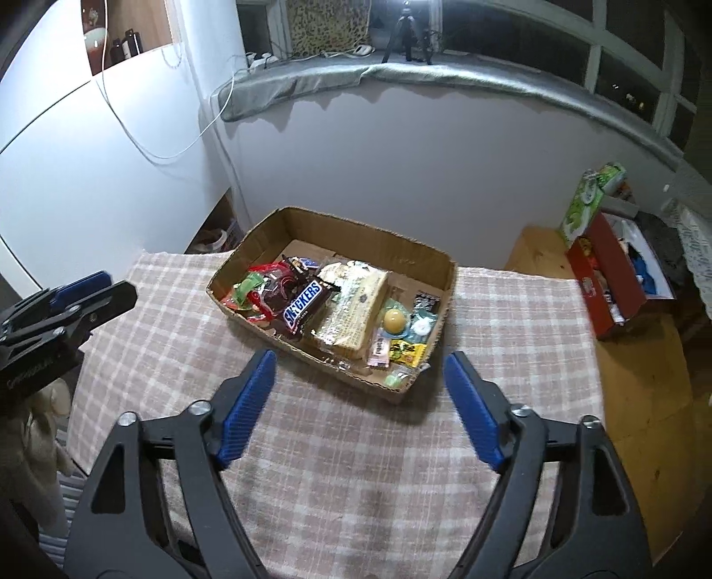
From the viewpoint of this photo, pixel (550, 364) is 266 mm away.
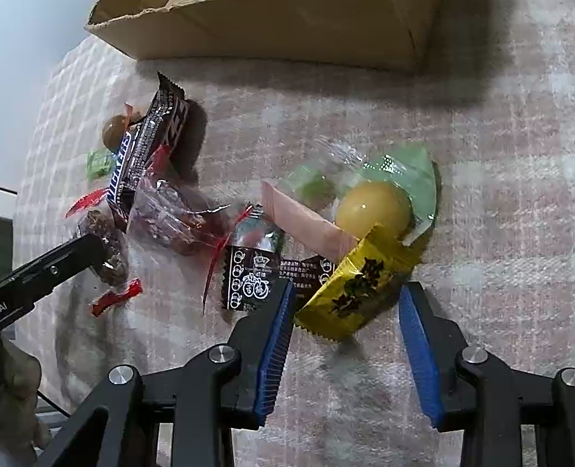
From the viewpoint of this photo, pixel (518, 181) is 106 mm away.
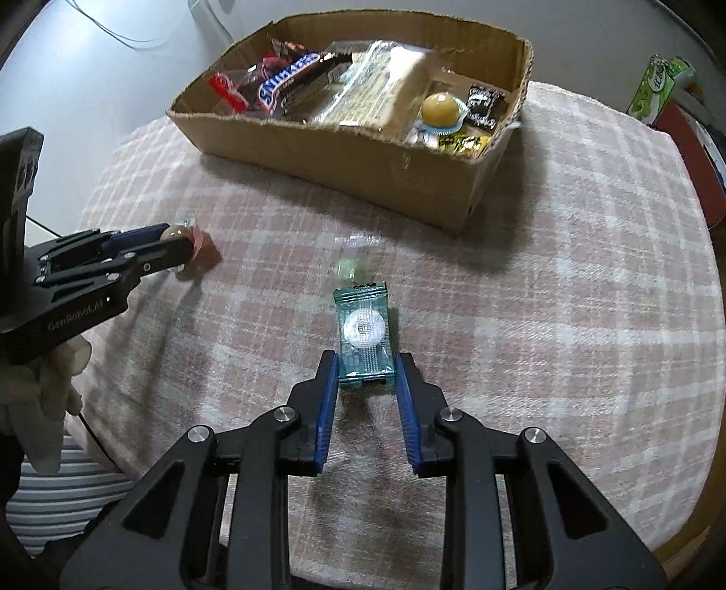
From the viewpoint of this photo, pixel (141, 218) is 215 mm away.
